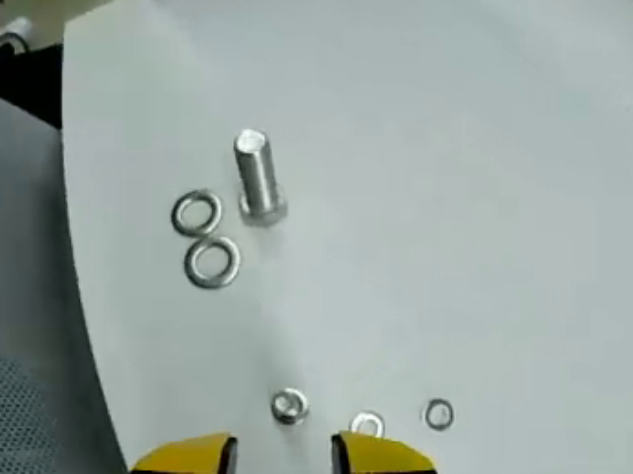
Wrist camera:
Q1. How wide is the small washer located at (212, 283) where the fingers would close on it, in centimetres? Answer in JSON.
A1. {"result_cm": 3.6}

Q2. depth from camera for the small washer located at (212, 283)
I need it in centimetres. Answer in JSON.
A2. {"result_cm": 23.7}

